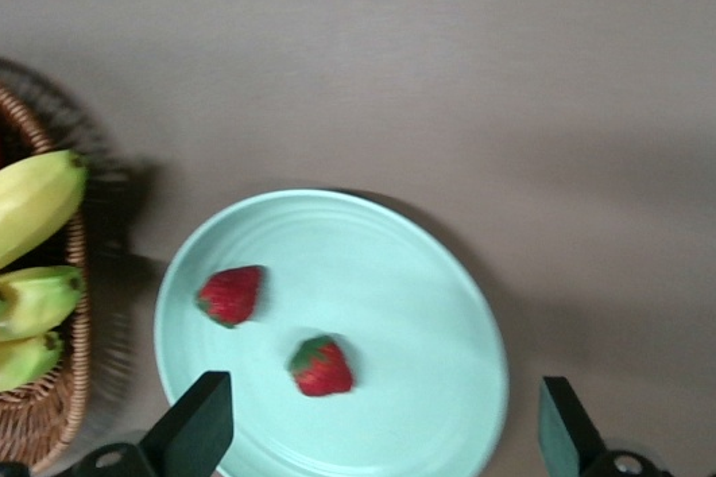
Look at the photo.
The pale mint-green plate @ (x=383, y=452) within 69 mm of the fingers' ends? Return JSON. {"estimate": false}
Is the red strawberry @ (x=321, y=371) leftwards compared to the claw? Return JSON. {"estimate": true}
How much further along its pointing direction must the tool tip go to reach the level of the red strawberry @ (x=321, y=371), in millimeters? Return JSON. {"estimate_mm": 108}
